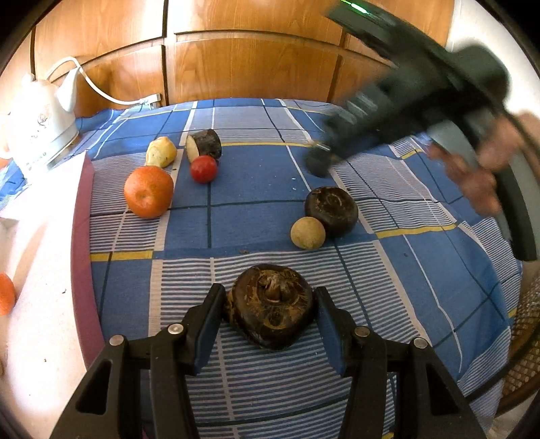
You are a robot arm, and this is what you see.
point [157, 104] camera depth: 334 millimetres
point [186, 107] depth estimate: 320 millimetres
excess range of the checked cloth @ [256, 179] relative to point [150, 290]: 84 millimetres
depth reading for point [370, 307]: 124 millimetres
depth at point [330, 172]: 223 millimetres
point [138, 342] depth from viewpoint: 64 millimetres
